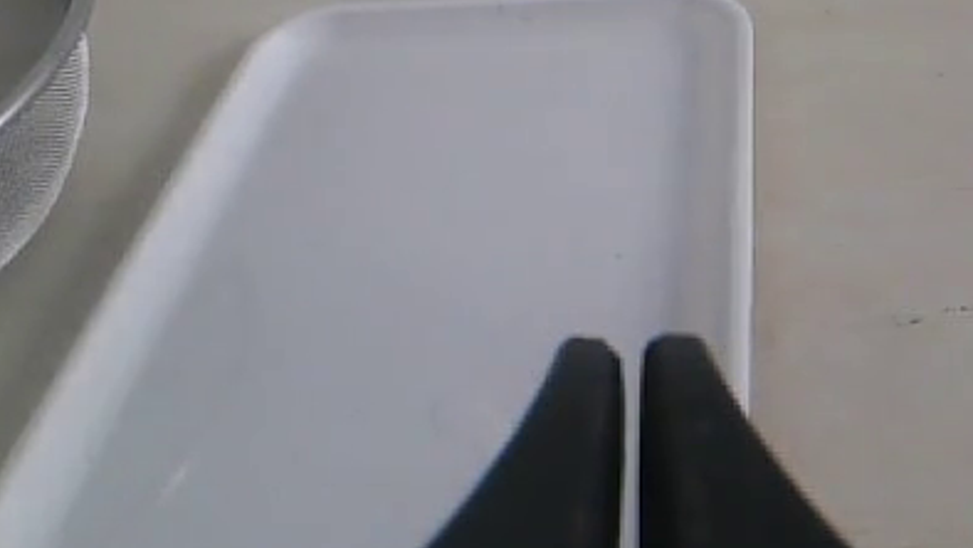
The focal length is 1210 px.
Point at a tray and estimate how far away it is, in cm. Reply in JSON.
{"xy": [423, 270], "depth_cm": 36.7}
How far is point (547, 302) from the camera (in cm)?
35.1
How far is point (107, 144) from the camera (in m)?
0.437
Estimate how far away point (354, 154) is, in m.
0.415
